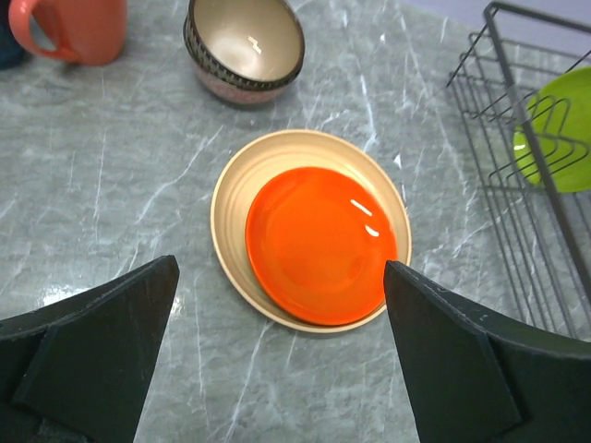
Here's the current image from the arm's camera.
the tan plate @ (275, 152) forward separation from the fingertips along the approach axis: 20.6cm
TCP approach distance the orange mug: 23.5cm
the tan plate @ (275, 152) horizontal side vs hand: left
